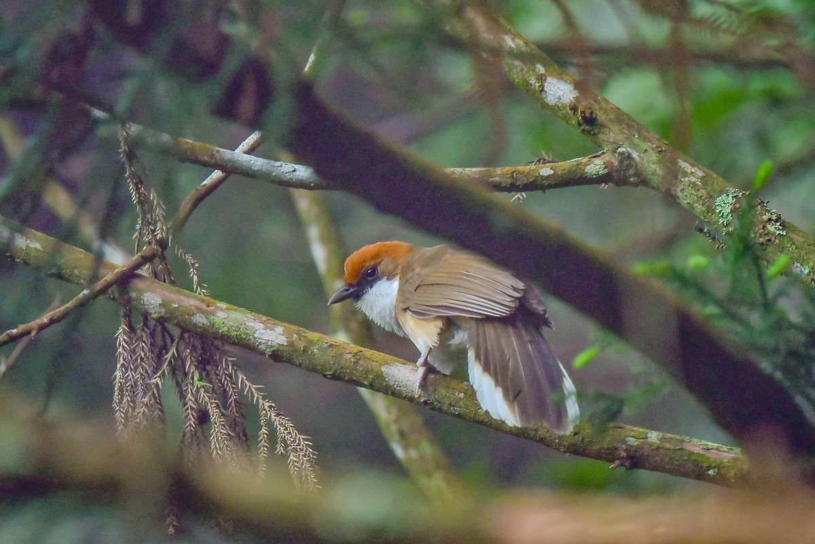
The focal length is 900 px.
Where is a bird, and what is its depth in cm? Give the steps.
Pixel: (470, 324)
Edges: (360, 249), (578, 408)
Size in the image = sqrt((578 - 360)^2 + (408 - 249)^2) = 270 px
Physical size: about 22.5 cm
Depth = focal length * physical size / size in the image = 900 * 22.5 / 270 = 75.0 cm
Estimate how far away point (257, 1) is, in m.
0.468
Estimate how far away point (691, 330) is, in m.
0.557
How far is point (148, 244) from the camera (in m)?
0.645
